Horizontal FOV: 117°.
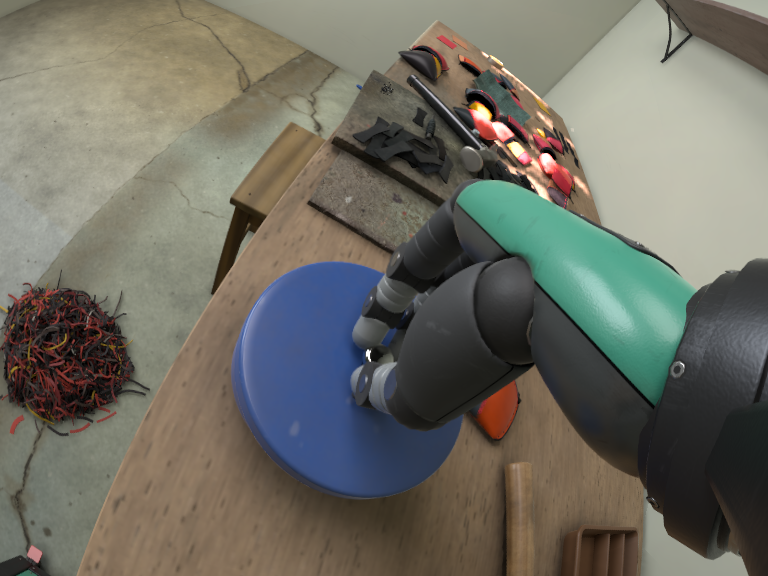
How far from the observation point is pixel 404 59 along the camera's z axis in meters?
0.780

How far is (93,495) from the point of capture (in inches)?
22.70

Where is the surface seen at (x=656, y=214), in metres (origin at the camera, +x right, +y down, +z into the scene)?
(0.720, -0.194, 0.796)

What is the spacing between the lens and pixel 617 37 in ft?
4.411

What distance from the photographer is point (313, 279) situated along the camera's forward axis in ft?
0.793

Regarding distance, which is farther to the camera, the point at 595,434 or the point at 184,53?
the point at 184,53

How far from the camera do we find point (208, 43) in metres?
1.545

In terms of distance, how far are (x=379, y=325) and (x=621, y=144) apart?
50.50 inches

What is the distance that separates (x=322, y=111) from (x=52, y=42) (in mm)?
1502

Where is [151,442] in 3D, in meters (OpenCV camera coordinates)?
(-0.165, 0.110, 0.215)

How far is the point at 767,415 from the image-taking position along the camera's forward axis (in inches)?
0.67

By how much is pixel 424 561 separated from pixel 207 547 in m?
0.183

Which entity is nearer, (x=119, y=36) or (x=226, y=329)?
(x=226, y=329)

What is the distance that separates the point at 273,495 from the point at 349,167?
1.242 feet

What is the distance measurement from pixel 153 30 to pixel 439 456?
226.4 centimetres

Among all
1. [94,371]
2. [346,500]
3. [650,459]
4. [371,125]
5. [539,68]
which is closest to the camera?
[650,459]

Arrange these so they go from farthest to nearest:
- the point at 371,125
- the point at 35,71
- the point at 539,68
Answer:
the point at 539,68
the point at 35,71
the point at 371,125

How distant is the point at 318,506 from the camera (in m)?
0.254

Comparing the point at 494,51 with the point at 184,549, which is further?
the point at 494,51

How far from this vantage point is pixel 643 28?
1.148 metres

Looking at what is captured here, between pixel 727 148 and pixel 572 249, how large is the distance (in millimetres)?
1037

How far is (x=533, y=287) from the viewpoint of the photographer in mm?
90

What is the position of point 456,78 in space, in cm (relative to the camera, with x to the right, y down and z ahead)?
(20.2, -58.2, 91.7)
